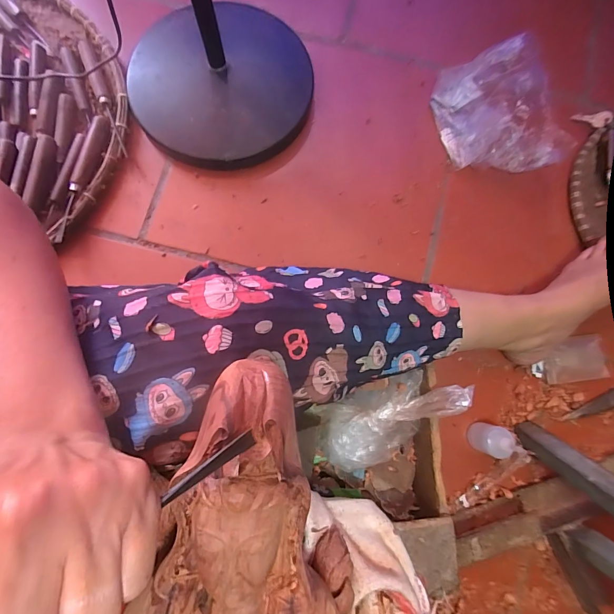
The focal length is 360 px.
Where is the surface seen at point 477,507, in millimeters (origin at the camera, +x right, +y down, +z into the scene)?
(210, 247, 438)

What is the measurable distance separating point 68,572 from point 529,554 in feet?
1.73

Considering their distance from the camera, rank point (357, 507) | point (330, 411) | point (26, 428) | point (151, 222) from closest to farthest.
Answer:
1. point (26, 428)
2. point (357, 507)
3. point (330, 411)
4. point (151, 222)

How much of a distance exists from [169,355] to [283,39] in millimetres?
536

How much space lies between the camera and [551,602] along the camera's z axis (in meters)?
0.42

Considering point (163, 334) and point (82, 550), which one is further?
point (163, 334)

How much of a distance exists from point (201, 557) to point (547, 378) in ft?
1.55

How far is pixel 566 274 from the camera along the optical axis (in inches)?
17.58

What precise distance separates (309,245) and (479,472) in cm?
37.3

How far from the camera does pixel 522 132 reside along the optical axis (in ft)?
1.55

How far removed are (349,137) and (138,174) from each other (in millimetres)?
318

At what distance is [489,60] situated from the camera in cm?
48.4

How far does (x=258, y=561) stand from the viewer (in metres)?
0.18

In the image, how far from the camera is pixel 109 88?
0.53 m

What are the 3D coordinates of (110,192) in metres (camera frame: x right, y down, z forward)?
(-0.280, -0.162, 0.507)

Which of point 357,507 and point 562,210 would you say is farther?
point 562,210

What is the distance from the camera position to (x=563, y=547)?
1.335 ft

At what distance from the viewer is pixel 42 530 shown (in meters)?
0.11

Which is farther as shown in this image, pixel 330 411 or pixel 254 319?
pixel 330 411

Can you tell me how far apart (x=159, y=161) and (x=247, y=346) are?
423 mm

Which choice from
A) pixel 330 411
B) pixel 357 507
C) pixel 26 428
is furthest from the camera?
pixel 330 411

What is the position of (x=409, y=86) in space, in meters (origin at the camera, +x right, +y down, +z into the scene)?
(0.159, -0.340, 0.549)

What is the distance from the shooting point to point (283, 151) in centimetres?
52.1
